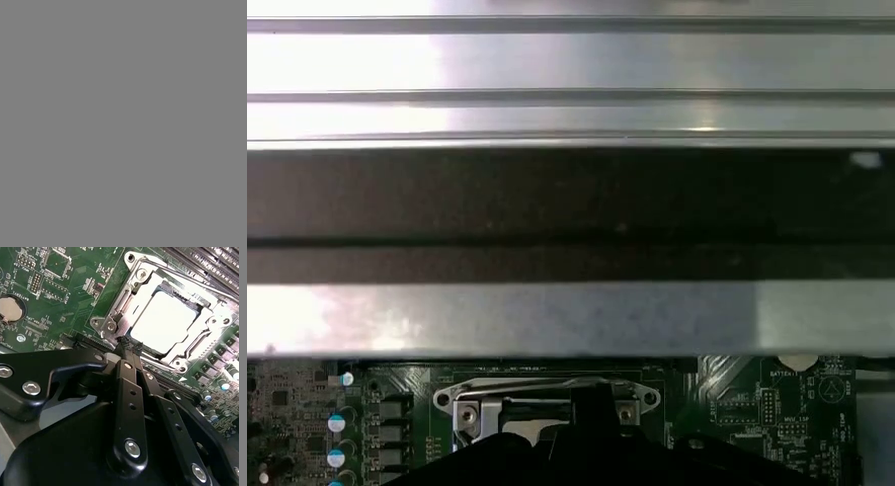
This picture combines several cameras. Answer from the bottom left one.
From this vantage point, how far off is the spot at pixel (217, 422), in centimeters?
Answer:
23.4 centimeters
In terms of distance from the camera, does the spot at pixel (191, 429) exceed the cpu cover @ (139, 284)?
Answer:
nope
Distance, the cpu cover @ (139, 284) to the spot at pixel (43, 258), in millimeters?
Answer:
72 millimeters
